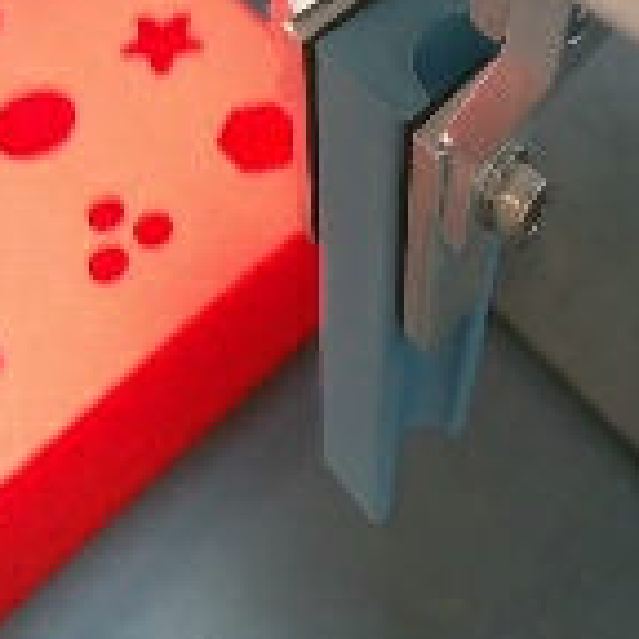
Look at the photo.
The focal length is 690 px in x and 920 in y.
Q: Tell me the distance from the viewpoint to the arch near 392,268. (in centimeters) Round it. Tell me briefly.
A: Roughly 14 centimeters.
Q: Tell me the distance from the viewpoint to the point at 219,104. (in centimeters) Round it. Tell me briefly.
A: Roughly 31 centimeters.
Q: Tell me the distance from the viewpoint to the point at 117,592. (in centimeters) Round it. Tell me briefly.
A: Roughly 25 centimeters.
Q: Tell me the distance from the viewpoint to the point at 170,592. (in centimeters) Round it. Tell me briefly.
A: Roughly 25 centimeters.
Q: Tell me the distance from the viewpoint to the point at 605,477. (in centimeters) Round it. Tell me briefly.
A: Roughly 27 centimeters.
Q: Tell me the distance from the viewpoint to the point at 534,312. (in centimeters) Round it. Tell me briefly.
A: Roughly 29 centimeters.
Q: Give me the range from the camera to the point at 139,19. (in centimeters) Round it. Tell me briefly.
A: Somewhere near 34 centimeters.
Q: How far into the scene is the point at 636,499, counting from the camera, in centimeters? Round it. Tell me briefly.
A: 26 centimeters, roughly.
